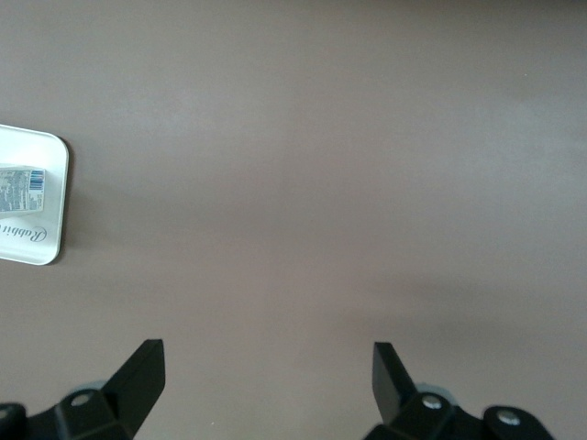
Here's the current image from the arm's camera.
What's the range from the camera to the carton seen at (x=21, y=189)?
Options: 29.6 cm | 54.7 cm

54.7 cm

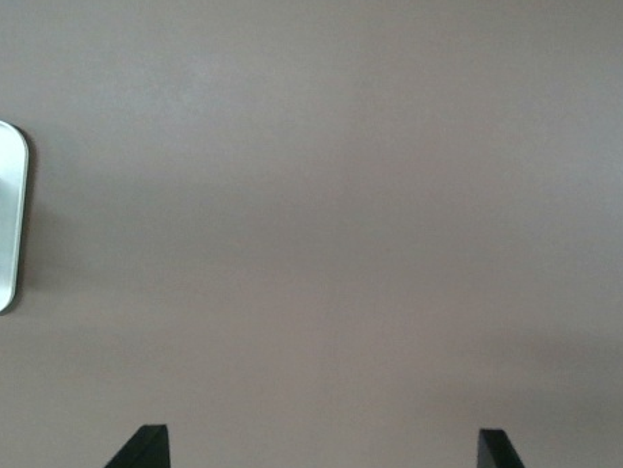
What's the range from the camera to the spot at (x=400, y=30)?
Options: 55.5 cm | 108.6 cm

55.5 cm

